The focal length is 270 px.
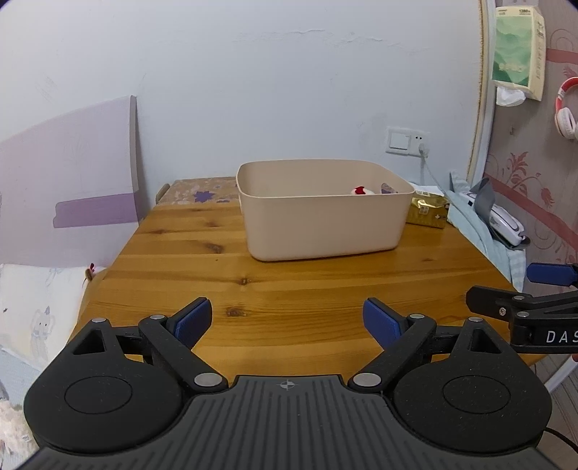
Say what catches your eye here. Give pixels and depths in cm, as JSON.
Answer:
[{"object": "beige plastic bin", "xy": [321, 220], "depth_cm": 39.5}, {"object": "knotty wooden desk", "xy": [289, 289], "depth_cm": 38.5}]

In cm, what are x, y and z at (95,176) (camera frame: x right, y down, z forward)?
(-58.7, -18.2, 65.6)

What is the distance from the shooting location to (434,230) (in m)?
0.55

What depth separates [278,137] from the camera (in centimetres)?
77.0

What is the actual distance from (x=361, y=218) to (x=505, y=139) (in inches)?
30.45

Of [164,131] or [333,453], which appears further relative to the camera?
[164,131]

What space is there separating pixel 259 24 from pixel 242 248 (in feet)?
2.07

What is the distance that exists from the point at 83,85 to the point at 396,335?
100.1cm

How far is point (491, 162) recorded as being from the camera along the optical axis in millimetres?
771

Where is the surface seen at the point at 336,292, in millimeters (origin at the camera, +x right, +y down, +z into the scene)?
(70, 81, 381)

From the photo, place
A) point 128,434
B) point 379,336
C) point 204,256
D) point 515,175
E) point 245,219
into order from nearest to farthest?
point 128,434 < point 379,336 < point 245,219 < point 204,256 < point 515,175

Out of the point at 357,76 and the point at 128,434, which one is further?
the point at 357,76

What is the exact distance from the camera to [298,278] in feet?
1.33

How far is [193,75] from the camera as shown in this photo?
644mm

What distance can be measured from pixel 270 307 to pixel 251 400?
11.95 inches

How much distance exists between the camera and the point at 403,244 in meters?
0.50

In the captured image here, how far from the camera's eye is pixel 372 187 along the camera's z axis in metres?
0.57

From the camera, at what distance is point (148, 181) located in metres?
0.79
